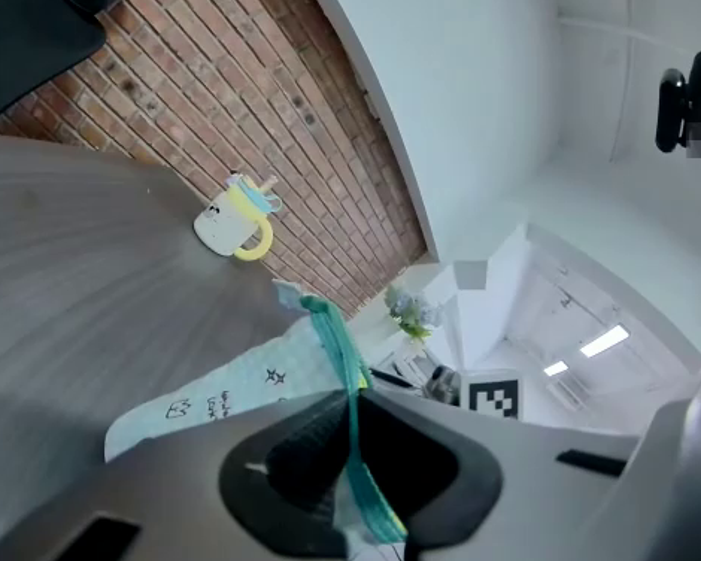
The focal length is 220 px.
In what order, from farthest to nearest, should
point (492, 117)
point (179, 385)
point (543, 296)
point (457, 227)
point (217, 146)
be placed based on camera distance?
1. point (543, 296)
2. point (457, 227)
3. point (492, 117)
4. point (217, 146)
5. point (179, 385)

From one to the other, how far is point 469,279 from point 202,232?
1615mm

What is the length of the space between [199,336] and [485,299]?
9.260 ft

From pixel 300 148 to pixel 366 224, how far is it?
0.494m

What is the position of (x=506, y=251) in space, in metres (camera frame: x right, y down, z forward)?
(1.075, -0.202, 1.366)

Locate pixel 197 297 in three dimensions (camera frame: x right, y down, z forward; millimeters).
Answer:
(-238, 27, 311)

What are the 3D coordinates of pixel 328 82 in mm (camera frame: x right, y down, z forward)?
(-75, -689, 632)

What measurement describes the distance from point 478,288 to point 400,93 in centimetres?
144.1

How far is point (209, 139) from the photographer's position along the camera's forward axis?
1.865 feet

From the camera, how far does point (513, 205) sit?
134.7 centimetres

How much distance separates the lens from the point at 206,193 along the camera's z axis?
2.163 feet

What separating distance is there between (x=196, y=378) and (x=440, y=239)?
1.350 m

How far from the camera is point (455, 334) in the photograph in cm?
282.1

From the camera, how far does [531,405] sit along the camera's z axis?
359.5cm

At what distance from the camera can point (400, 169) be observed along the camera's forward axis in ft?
3.317

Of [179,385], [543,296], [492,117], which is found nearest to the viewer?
[179,385]

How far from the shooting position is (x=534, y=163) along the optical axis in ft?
4.526

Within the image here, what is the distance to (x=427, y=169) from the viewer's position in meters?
0.918

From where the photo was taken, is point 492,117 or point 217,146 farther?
point 492,117

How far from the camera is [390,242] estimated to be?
1285 mm

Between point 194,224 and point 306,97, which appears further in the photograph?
point 306,97

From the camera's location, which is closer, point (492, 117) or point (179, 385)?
point (179, 385)

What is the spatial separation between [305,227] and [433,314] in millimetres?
661
